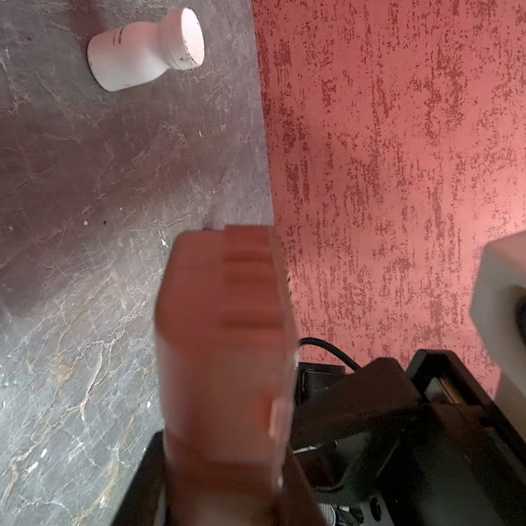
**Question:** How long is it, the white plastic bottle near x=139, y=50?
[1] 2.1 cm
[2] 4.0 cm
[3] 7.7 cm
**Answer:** [3]

